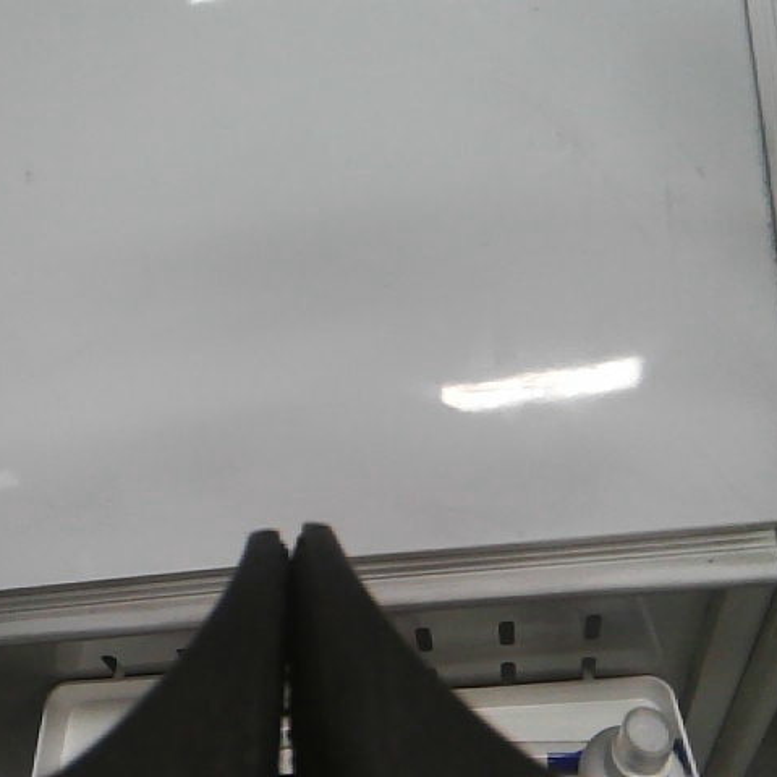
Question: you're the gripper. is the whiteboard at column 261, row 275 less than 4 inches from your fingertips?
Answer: no

